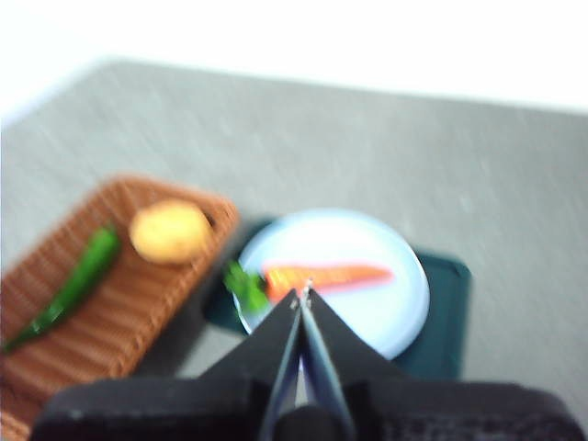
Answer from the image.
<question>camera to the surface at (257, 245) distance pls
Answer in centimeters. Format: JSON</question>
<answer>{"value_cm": 47.1}</answer>
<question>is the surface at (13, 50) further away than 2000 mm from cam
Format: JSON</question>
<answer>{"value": false}</answer>
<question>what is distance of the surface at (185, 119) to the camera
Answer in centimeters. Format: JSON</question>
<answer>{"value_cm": 74.2}</answer>
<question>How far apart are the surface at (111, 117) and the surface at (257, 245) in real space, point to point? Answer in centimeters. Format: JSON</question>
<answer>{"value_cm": 47.4}</answer>
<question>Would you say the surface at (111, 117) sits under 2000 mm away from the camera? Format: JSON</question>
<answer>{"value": true}</answer>
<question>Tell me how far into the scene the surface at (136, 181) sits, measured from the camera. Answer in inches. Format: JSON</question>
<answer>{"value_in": 20.3}</answer>
